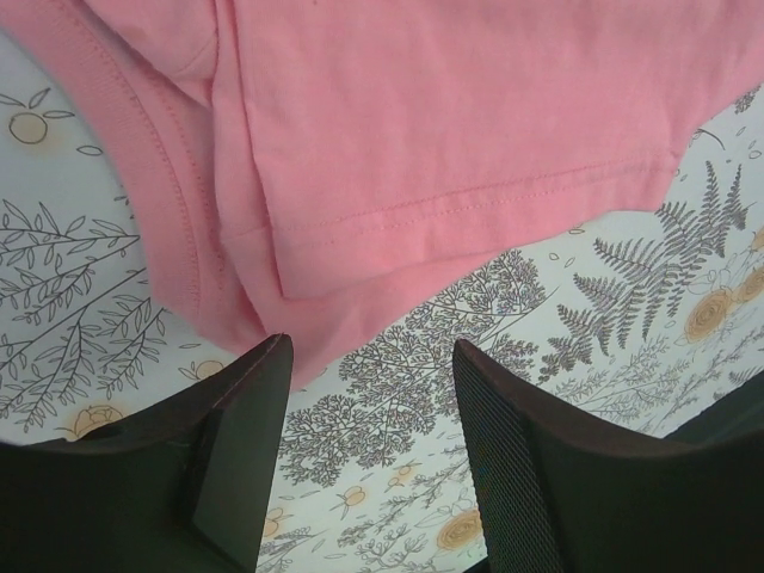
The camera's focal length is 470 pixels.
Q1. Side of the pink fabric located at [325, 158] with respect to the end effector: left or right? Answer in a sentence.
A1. The pink fabric located at [325, 158] is positioned to the gripper's left.

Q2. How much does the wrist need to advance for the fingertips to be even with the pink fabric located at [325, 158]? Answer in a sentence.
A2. Looking down the gripper's axis, the fingertips are behind the pink fabric located at [325, 158] by 41 mm.

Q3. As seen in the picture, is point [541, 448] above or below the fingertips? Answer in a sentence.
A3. In the picture, point [541, 448] is below the fingertips.

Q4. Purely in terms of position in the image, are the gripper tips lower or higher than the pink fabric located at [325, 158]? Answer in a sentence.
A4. The gripper tips are lower in the image.

